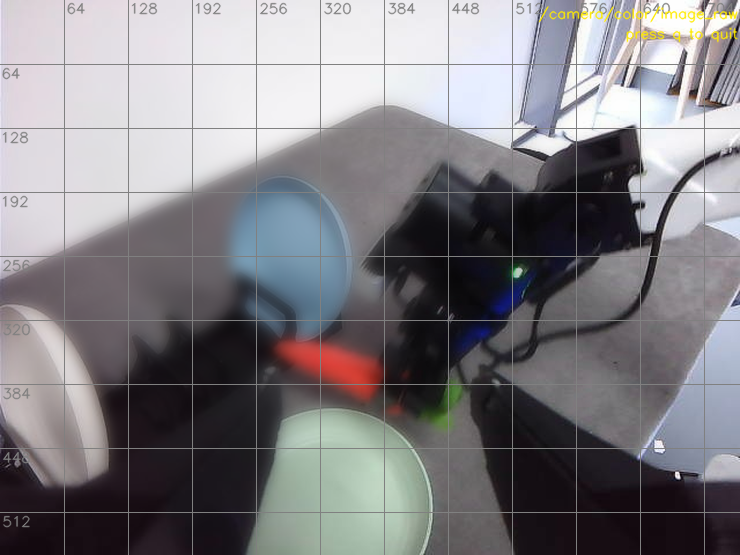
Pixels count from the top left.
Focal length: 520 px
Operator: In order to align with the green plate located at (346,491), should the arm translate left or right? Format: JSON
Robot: {"result": "left"}
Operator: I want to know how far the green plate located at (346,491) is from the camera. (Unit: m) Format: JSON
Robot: {"result_m": 0.520}
